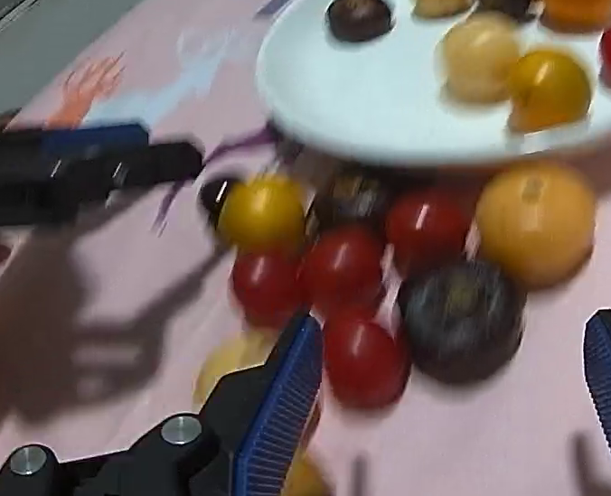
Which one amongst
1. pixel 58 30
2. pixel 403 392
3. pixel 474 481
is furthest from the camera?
pixel 58 30

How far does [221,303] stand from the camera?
241mm

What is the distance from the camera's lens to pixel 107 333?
0.843 ft

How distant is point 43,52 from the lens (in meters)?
1.281

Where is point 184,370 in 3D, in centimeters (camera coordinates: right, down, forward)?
(-5.1, 5.1, 22.4)

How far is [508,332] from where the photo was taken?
6.41 inches

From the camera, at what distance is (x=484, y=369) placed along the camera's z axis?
0.166 m

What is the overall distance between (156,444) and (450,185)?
6.92 inches

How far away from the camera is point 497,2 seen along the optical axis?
10.88 inches

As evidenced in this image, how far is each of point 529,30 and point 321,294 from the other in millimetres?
198

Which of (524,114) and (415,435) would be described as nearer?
(415,435)

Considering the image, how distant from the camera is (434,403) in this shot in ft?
0.568

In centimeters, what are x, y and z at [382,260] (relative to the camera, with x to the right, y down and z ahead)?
(2.8, 0.5, 20.4)

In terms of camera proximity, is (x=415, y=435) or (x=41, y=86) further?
(x=41, y=86)

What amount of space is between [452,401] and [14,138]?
21.8cm

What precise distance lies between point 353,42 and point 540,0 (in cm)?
11.6

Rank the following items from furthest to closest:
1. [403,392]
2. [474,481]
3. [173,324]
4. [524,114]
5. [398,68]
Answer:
[398,68] → [173,324] → [524,114] → [403,392] → [474,481]

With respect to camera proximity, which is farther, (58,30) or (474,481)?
(58,30)

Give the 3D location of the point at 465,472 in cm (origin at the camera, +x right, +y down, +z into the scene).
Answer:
(4.4, 6.9, 15.4)

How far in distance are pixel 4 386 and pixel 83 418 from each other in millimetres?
72

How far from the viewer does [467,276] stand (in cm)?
17.5

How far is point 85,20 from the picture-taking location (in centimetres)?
133.4

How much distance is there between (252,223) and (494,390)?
11.0 centimetres
